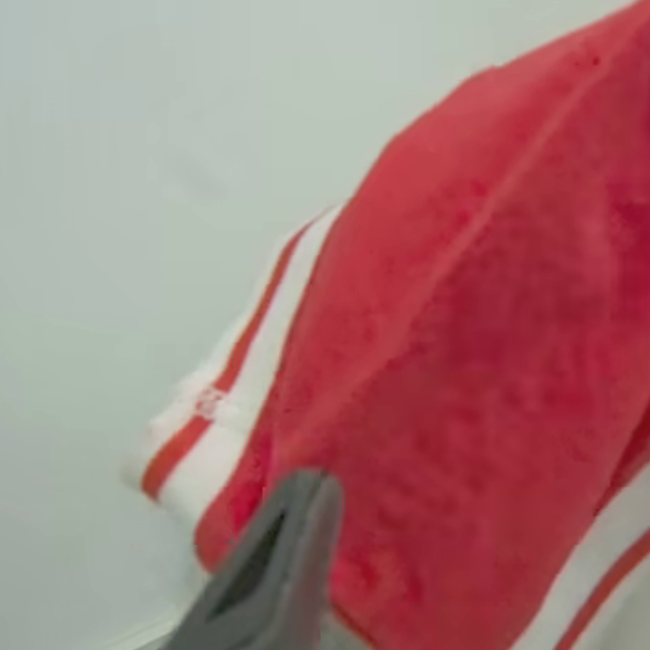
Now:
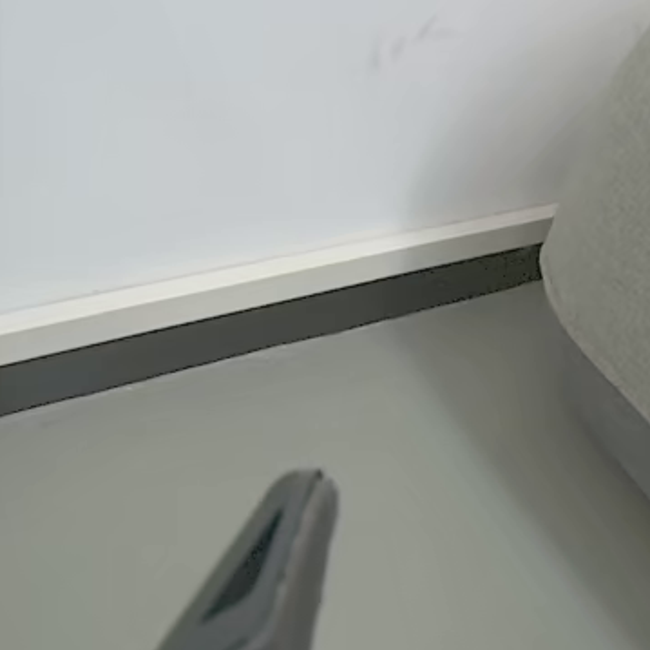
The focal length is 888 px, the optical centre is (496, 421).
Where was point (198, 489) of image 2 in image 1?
out of view
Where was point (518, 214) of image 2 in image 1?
hidden
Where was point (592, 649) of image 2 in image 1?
out of view
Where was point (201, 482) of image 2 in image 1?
out of view
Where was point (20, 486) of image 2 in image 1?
out of view
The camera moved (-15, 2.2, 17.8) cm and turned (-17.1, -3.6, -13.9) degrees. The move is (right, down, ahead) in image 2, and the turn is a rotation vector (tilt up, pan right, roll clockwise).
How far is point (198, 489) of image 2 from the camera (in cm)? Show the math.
Match in image 1: out of view, so can't triangulate
Estimated depth ≈ 51.4 cm
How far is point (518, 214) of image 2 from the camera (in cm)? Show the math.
Match in image 1: hidden, so can't triangulate
Estimated depth ≈ 66.0 cm
